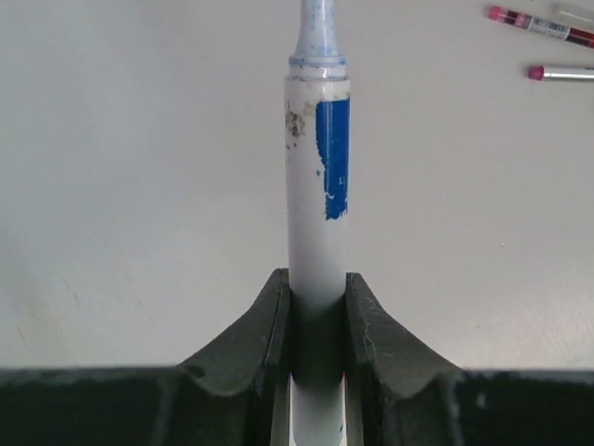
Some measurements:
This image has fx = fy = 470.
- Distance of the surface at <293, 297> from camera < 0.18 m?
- yes
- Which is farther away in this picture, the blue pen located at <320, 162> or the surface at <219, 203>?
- The surface at <219, 203>, I'd say.
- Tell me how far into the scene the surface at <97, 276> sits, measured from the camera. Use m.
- It's about 0.36 m away.
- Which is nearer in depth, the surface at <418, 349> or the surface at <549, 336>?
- The surface at <418, 349>, I think.
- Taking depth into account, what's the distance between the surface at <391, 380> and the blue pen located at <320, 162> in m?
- 0.05 m
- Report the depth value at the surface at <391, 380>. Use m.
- Close to 0.07 m.
